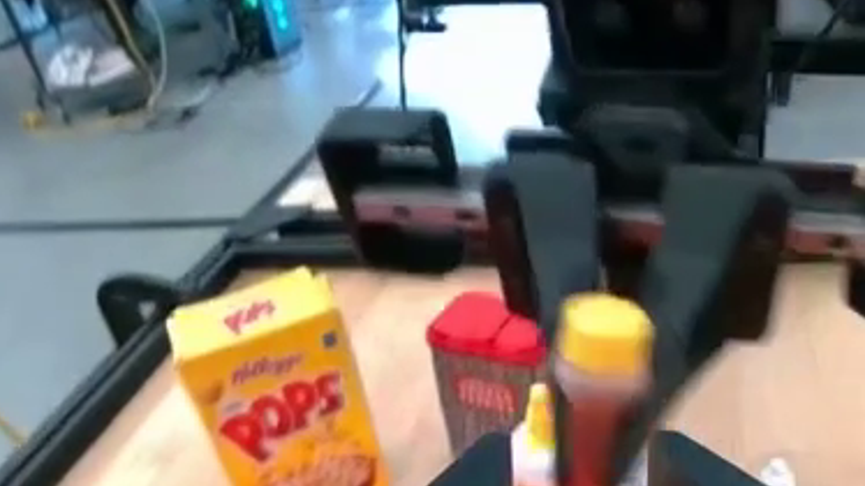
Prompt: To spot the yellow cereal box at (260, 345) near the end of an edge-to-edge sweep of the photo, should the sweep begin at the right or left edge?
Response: right

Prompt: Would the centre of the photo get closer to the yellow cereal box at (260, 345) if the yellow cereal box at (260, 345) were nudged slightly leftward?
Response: no

